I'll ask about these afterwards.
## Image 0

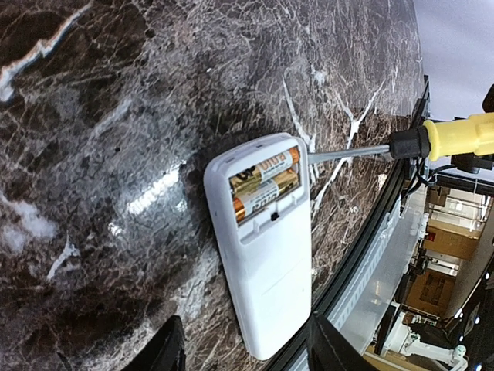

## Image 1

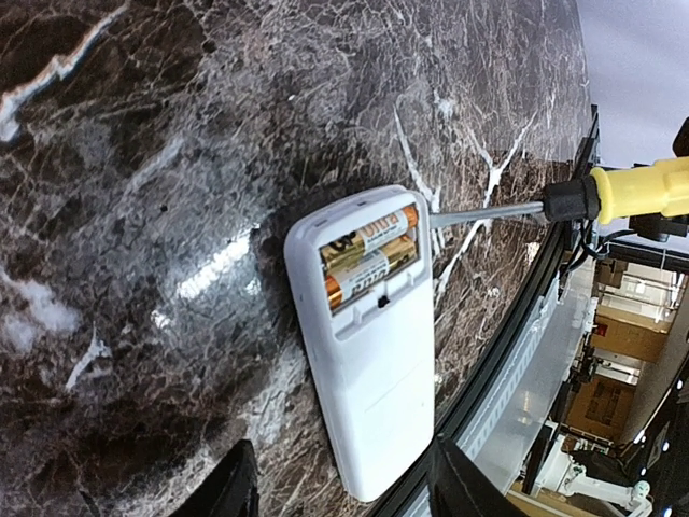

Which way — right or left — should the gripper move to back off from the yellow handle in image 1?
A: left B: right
A
